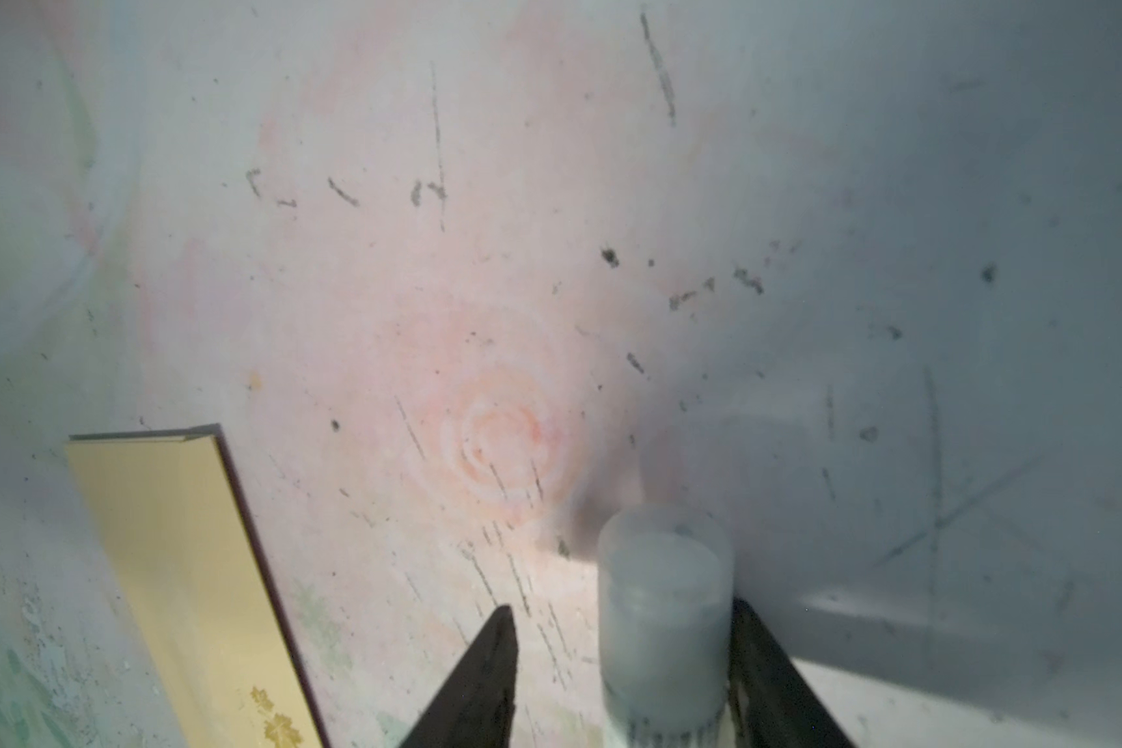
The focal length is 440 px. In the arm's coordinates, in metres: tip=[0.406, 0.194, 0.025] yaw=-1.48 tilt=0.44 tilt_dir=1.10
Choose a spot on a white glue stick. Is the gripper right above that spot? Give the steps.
White glue stick: at (663, 616)
Spot straight below the gripper: (610, 628)
Error right in the picture ≈ 0.014 m
Error up in the picture ≈ 0.016 m
Picture right, in the arm's axes = (cos(yaw), sin(yaw)) = (cos(-1.48), sin(-1.48)) = (0.091, -0.996)
Picture up, in the arm's axes = (-sin(yaw), cos(yaw)) = (0.996, 0.091)
Move = error right × picture right + error up × picture up = 0.014 × (0.091, -0.996) + 0.016 × (0.996, 0.091) = (0.017, -0.012) m
Target = tip + move = (0.406, 0.194) + (0.017, -0.012) = (0.423, 0.182) m
Length of the move = √(0.017² + (-0.012)²) = 0.021 m
Lined up (within 0.02 m)? 0.021 ≥ 0.02, so no
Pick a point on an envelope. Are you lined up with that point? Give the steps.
Envelope: at (183, 561)
Spot straight below the gripper: (610, 628)
Error right in the picture ≈ -0.183 m
Error up in the picture ≈ -0.035 m, after correcting for the viewing angle (in raw pixels, the point is above the landing spot)
Picture right, in the arm's axes = (cos(yaw), sin(yaw)) = (cos(-1.48), sin(-1.48)) = (0.091, -0.996)
Picture up, in the arm's axes = (-sin(yaw), cos(yaw)) = (0.996, 0.091)
Move = error right × picture right + error up × picture up = -0.183 × (0.091, -0.996) + (-0.035) × (0.996, 0.091) = (-0.052, 0.179) m
Target = tip + move = (0.406, 0.194) + (-0.052, 0.179) = (0.354, 0.373) m
Length of the move = √((-0.052)² + 0.179²) = 0.186 m
Lined up (within 0.02 m)? 0.186 ≥ 0.02, so no
